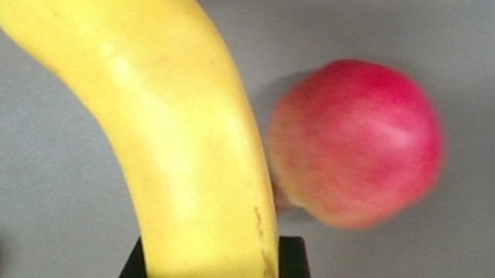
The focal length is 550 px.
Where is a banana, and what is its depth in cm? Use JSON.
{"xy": [96, 13], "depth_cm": 12.7}
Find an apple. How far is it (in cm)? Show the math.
Position in the image: (353, 131)
Opposite edges: (338, 60), (371, 225)
Size in the image = √((371 - 338)² + (225 - 60)²) = 168 px
Real size ≈ 7.3 cm
Depth = focal length · real size / size in the image = 550 · 7.3 / 168 = 23.9 cm
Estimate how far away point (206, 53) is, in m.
0.13
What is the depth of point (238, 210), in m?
0.13
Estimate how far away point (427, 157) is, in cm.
23.3
